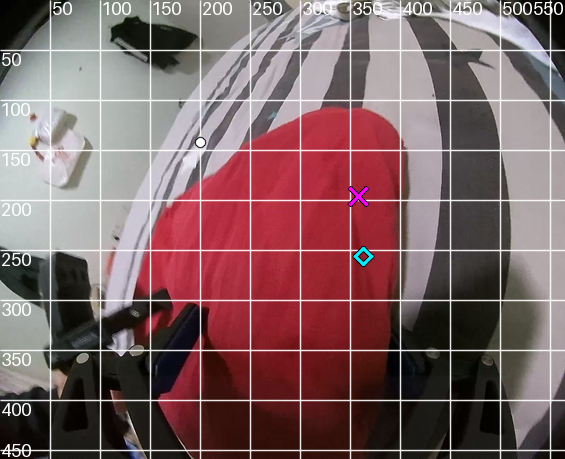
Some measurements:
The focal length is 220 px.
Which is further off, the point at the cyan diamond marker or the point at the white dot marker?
The point at the white dot marker.
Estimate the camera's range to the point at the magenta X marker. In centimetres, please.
About 9.1 cm.
